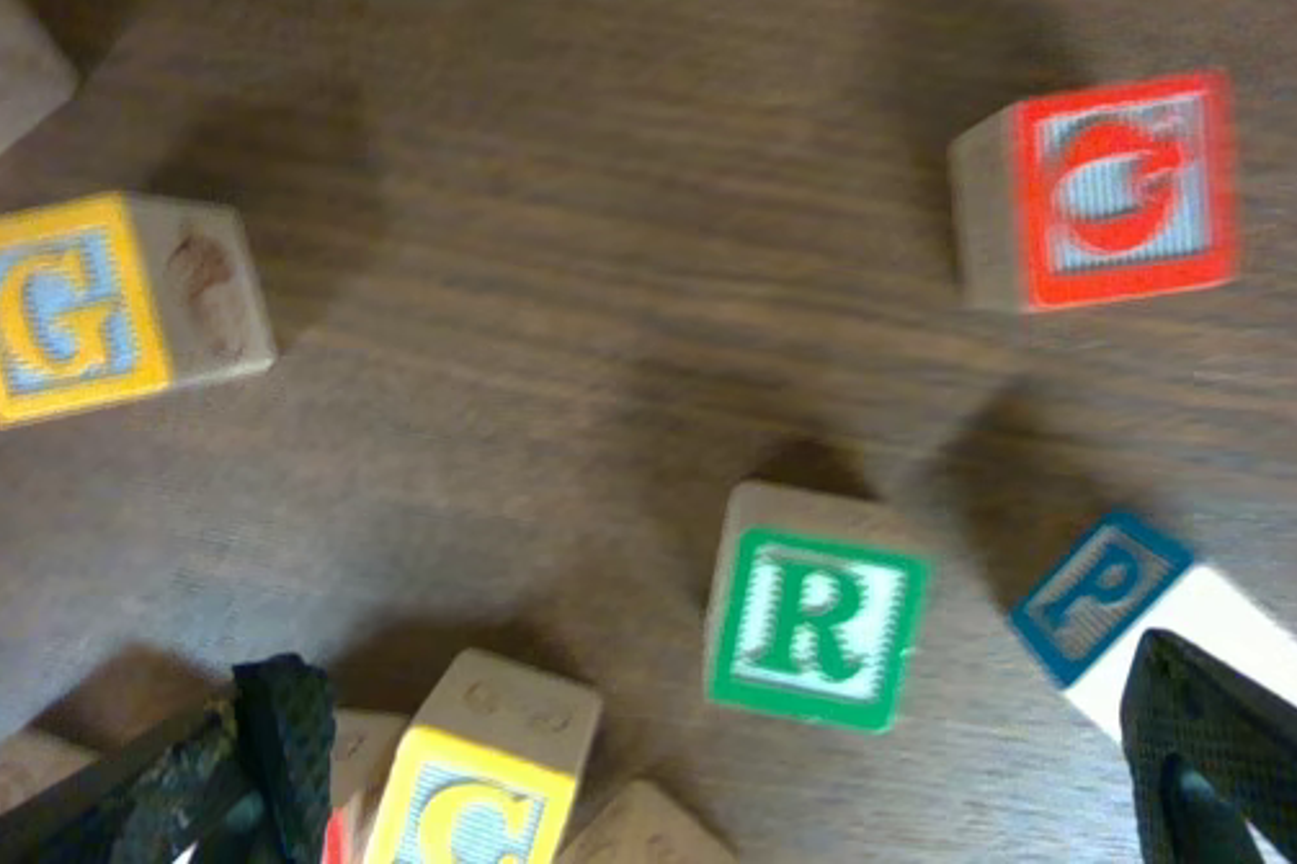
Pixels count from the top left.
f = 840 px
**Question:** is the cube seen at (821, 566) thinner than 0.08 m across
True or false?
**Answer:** True.

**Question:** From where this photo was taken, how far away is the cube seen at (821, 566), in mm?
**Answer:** 130

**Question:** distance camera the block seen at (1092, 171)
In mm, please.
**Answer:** 118

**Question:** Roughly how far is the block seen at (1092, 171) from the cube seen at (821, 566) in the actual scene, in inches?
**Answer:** 2.7

